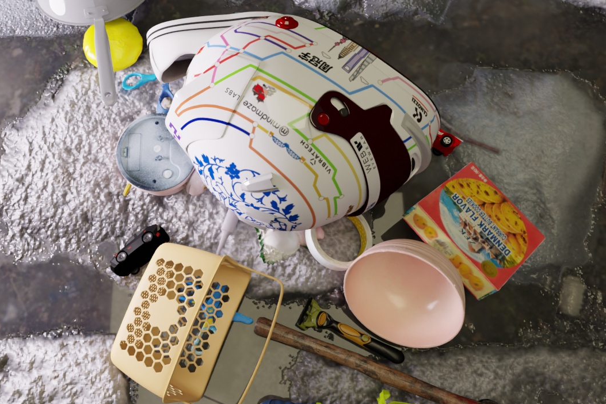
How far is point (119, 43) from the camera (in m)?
0.81
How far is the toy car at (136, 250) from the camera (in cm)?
74.4
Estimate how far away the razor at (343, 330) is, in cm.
70.2
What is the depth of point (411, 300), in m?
0.64
